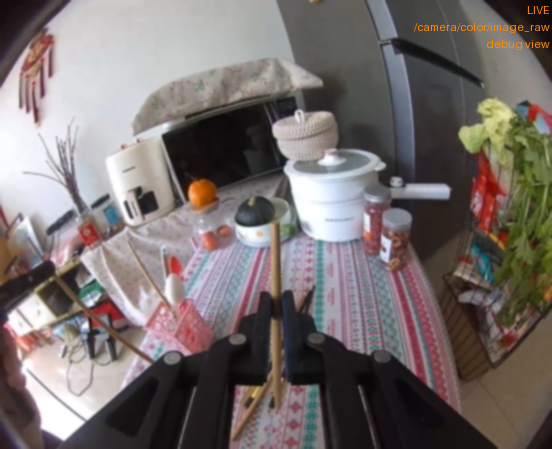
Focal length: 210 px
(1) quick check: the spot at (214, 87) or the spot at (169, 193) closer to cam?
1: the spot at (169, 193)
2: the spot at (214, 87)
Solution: 2
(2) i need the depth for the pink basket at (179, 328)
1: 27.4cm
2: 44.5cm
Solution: 1
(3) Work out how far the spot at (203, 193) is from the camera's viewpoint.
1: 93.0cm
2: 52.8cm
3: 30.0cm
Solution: 2
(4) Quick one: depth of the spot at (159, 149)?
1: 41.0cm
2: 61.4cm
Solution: 2
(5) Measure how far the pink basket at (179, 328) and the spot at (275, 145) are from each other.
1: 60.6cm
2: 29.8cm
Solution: 1
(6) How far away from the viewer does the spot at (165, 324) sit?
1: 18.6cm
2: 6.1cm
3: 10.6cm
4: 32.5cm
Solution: 4
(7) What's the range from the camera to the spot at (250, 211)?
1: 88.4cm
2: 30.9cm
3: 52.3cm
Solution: 3
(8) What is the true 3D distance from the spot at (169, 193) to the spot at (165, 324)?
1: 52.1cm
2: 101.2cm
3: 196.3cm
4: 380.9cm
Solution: 1
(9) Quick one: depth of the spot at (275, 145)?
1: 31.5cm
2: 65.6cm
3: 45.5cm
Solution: 2
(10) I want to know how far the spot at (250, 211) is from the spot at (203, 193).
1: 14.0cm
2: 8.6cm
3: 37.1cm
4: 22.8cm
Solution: 1
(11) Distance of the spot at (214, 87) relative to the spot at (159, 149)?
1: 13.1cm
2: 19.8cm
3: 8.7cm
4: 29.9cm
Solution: 4
